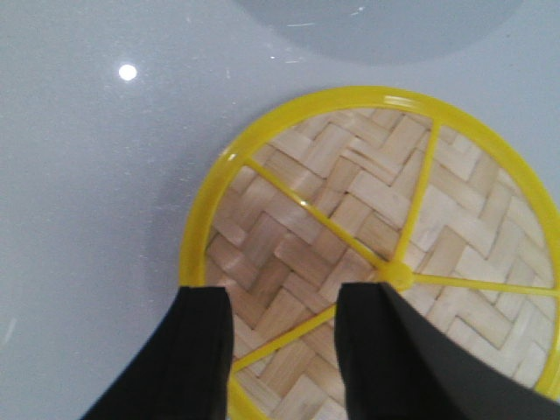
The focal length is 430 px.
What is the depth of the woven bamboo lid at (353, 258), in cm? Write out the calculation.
True size: about 19.3 cm
Opposite edges: (203, 275), (550, 236)
Size in the image = sqrt((550 - 203)^2 + (275 - 236)^2) = 349 px
Distance from the camera = focal length * true size / size in the image = 430 * 19.3 / 349 = 23.8 cm
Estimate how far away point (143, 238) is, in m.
0.253
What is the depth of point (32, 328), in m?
0.242
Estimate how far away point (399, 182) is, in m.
0.231
